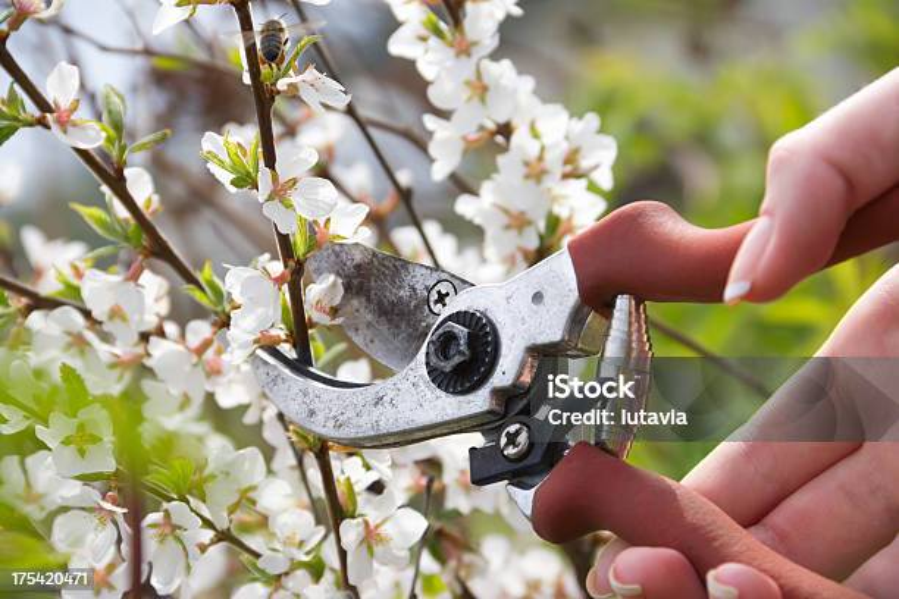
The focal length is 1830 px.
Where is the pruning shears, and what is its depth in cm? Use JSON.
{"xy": [464, 361], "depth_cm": 47.9}
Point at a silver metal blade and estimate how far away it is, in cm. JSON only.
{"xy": [385, 298], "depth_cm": 51.1}
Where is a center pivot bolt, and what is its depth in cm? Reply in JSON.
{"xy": [461, 351], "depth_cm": 47.9}
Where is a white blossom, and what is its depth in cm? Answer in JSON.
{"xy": [294, 188], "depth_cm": 47.1}
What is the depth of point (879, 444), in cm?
51.3
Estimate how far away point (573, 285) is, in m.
0.467
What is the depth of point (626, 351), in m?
0.465
